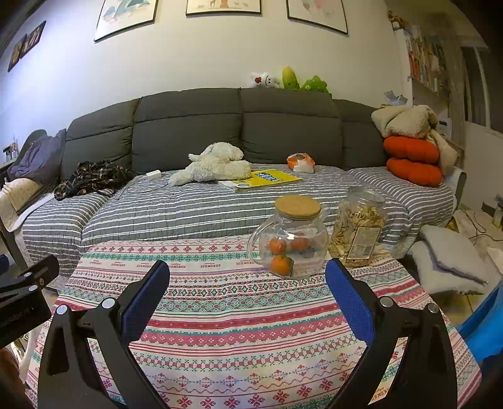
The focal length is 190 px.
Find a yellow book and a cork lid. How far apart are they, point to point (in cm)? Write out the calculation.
Yellow book: pixel (269, 176), depth ≈ 68.3 cm
Cork lid: pixel (295, 206), depth ≈ 32.9 cm
Difference across the image ≈ 11.0 cm
Depth difference = 68.3 − 32.9 = 35.4 cm
Distance = √(difference across the image² + depth difference²) = √(11.0² + 35.4²) = 37.1 cm
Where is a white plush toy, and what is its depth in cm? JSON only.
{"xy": [266, 80], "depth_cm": 97.0}
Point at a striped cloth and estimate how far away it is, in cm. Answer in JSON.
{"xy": [234, 335], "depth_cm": 23.0}
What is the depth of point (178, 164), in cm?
86.3
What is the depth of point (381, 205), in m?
0.31
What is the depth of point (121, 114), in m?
0.83
